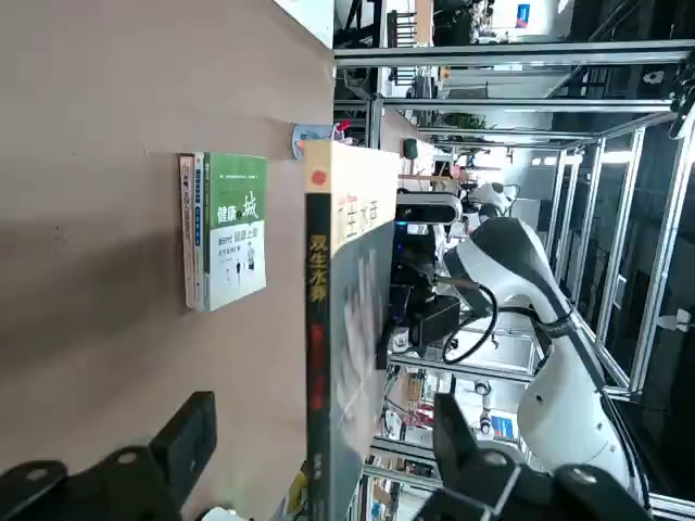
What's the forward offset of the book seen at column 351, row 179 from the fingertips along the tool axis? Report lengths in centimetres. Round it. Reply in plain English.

About 4 centimetres along the axis.

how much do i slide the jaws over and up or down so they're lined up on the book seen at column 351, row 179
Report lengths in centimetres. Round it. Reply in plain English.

Roughly 1 centimetre to the right and 8 centimetres up.

